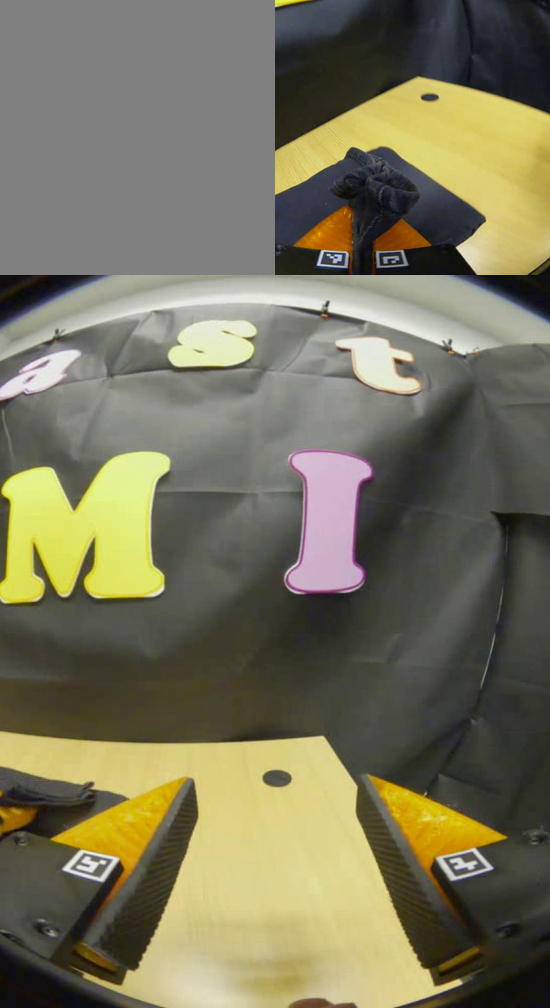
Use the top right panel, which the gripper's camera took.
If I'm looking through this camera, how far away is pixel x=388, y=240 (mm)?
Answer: roughly 86 millimeters
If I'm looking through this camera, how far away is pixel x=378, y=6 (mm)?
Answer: roughly 325 millimeters
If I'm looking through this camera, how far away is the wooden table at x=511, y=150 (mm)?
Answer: roughly 323 millimeters
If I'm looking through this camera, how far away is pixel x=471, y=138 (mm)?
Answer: roughly 351 millimeters
